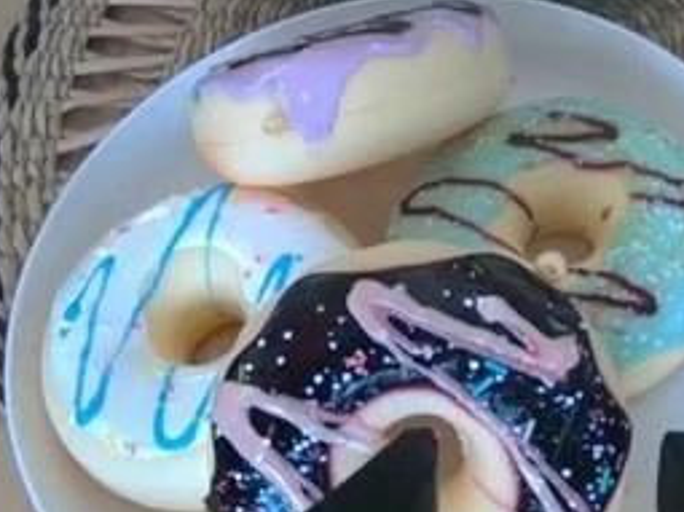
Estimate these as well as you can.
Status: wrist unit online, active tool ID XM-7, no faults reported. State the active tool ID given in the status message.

The active tool ID is XM-7.

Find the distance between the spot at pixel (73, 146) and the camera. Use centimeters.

29.7

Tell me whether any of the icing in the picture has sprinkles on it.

Yes, some of the icing has sprinkles on it.

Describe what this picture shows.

Four donuts with different colors of icing sit on a white plate, which rests on a woven mat, with dark gripper tips at the bottom edge.

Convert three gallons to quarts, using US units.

Three US gallons is 12 quarts.

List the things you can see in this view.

I can see four iced donuts, a white plate, a woven mat and dark gripper tips.

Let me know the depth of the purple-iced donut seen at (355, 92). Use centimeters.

20.7

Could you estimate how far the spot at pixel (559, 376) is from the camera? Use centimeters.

14.9

